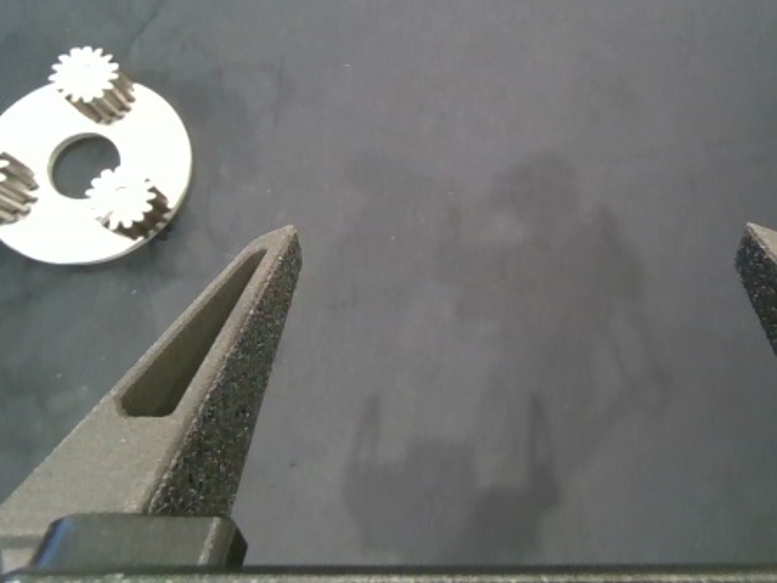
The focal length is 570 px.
For a two-finger grasp, how wide is the smaller gear located at (128, 199)? No need to be exact.
5 centimeters
Say the depth of the smaller gear located at (128, 199). No need to be exact.
35 centimeters
